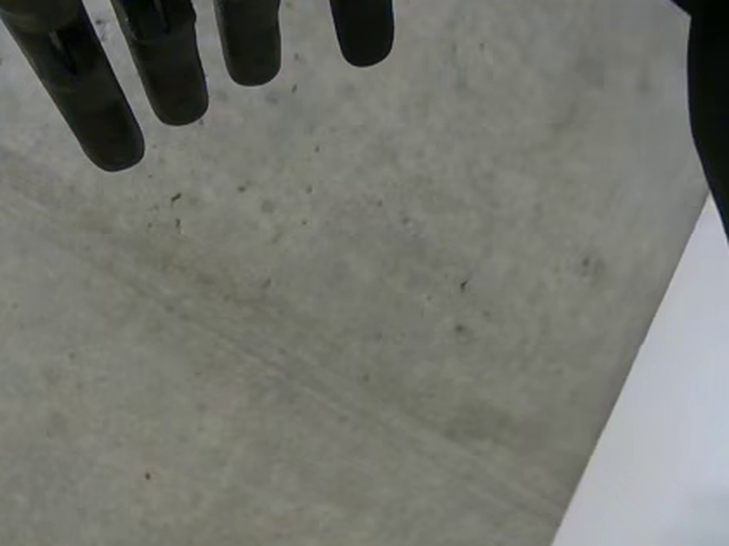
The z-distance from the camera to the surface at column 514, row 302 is 60.6 centimeters.
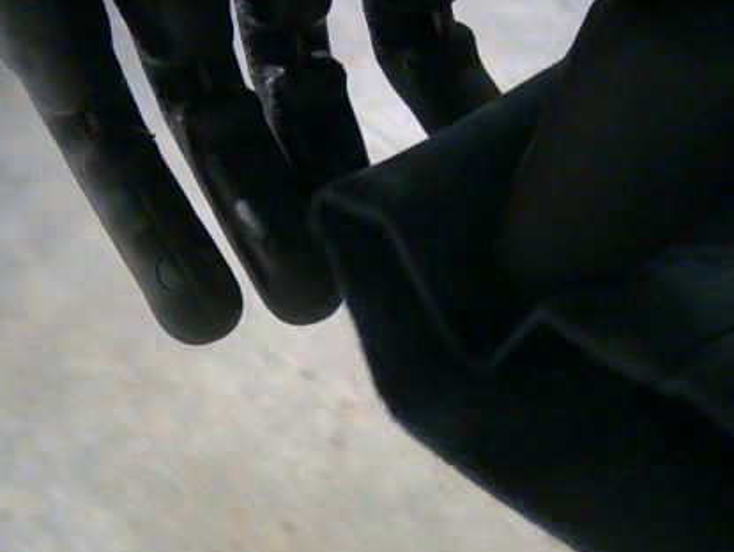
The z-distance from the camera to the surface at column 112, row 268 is 92.9 centimeters.
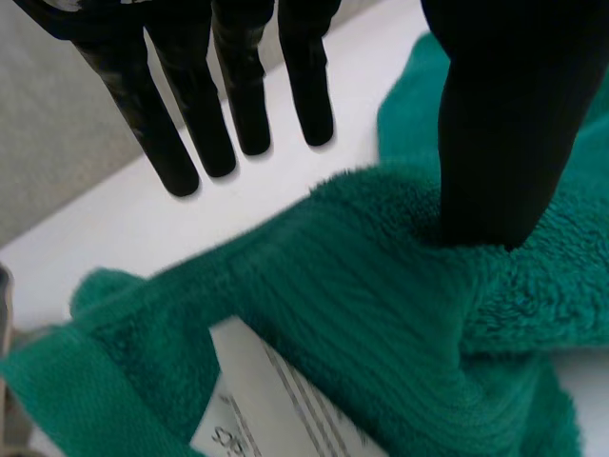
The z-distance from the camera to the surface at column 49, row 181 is 52.0 centimeters.
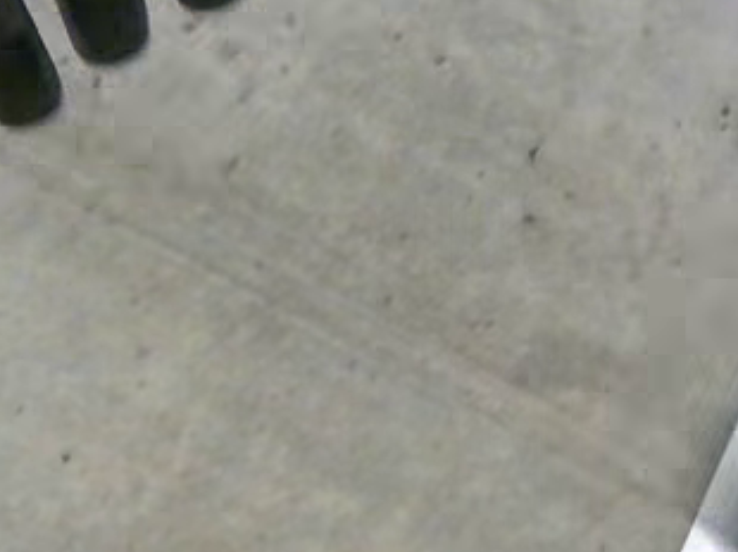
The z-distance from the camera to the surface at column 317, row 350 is 51.6 centimeters.
